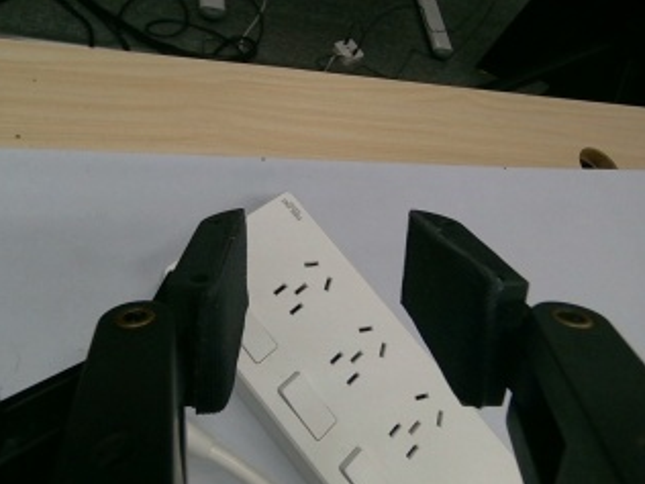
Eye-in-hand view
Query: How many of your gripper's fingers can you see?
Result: You can see two gripper fingers.
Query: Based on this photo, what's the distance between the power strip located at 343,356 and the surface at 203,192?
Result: The distance from the power strip located at 343,356 to the surface at 203,192 is 4.9 inches.
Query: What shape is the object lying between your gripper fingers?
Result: It is a long rectangular block.
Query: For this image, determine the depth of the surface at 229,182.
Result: The z-distance from the camera to the surface at 229,182 is 10.5 inches.
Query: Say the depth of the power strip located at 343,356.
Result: The power strip located at 343,356 lies at roughly 8.8 inches from the camera.
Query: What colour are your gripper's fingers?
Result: Your gripper's fingers are black.
